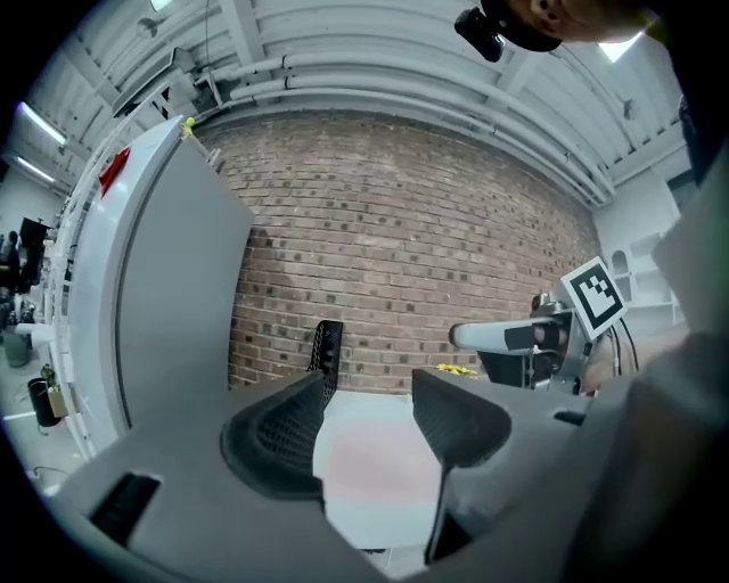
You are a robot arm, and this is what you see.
Out of point (447, 251) and point (458, 329), closest to the camera is point (458, 329).
Out of point (236, 273) and point (476, 247), closest to the camera is point (236, 273).
Out of point (236, 347) and point (472, 213), closest to the camera is point (236, 347).
The distance between the lens and point (435, 337) is 30 inches.
The vector from point (236, 347) to point (447, 251) has a length of 45 inches.
Going straight from point (435, 337) to point (236, 273) covers 37 inches.
The straight-line distance between point (458, 329) and point (476, 247) is 35 inches.
